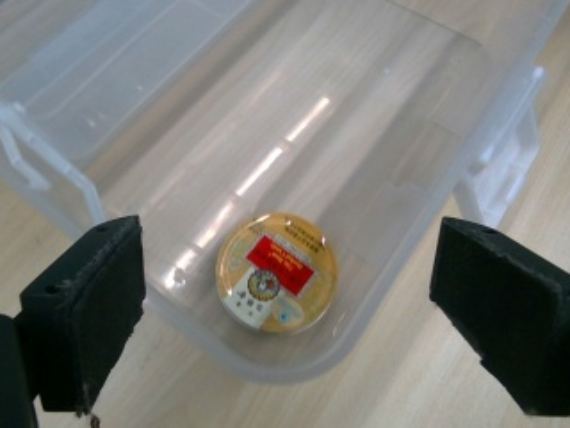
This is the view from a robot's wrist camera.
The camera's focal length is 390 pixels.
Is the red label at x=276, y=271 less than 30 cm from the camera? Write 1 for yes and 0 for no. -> 1
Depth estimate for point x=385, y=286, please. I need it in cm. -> 24.6 cm
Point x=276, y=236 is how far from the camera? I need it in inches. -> 8.8 in
